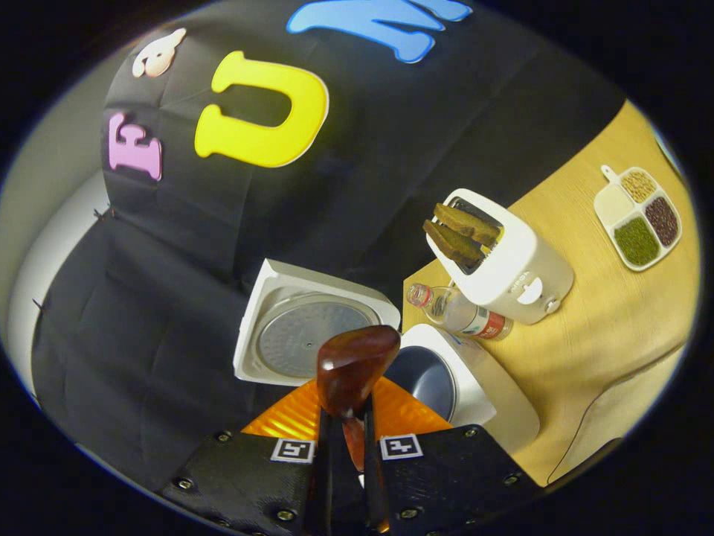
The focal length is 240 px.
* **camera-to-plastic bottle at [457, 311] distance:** 288 mm
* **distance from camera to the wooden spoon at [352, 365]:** 79 mm
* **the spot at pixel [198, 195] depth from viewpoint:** 533 mm
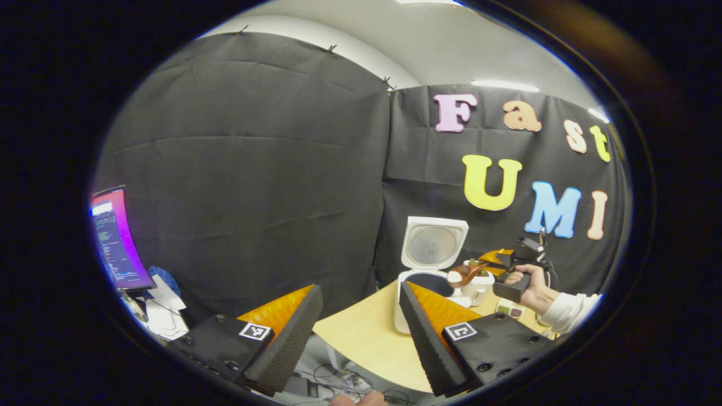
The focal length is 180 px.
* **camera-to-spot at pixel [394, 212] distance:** 1220 mm
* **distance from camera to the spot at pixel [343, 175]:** 967 mm
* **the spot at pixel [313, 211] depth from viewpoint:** 857 mm
